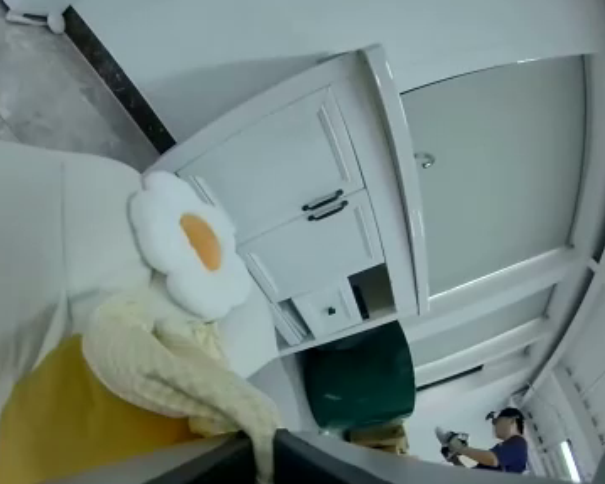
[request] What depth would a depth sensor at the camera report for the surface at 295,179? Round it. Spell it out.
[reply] Twenty-eight inches
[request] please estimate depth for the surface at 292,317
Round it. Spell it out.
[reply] Forty-one inches
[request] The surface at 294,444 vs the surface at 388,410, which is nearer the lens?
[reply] The surface at 294,444
